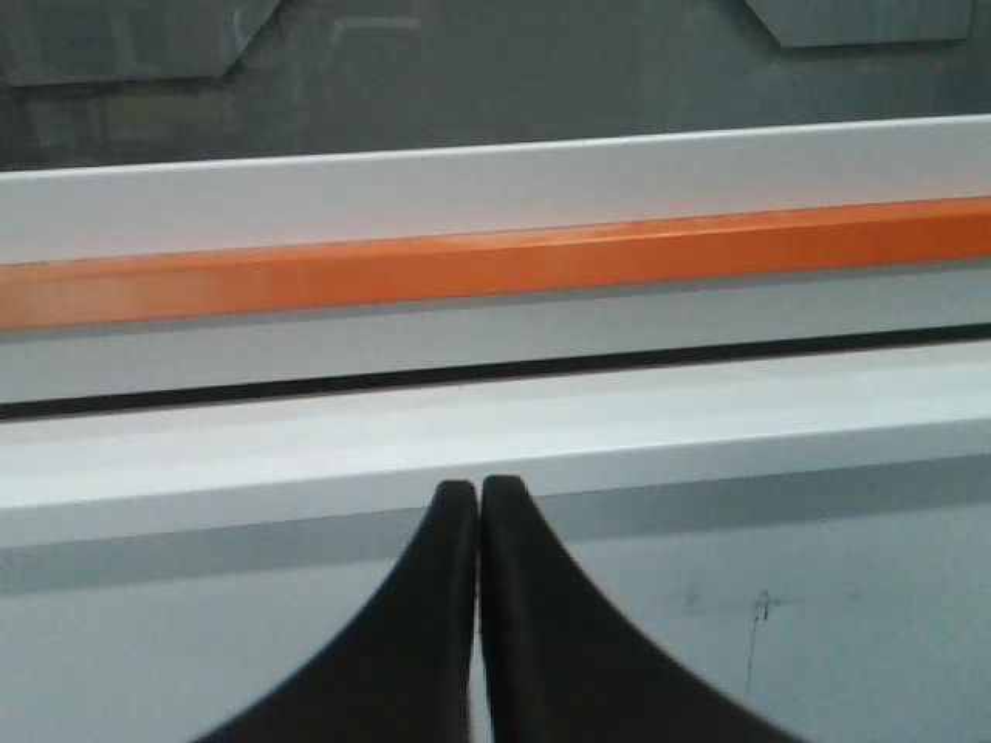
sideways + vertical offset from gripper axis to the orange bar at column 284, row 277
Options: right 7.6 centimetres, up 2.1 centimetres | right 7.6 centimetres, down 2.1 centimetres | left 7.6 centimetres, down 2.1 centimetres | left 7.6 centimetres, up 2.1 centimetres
left 7.6 centimetres, down 2.1 centimetres
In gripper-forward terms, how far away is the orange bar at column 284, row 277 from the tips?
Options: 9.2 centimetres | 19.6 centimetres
19.6 centimetres
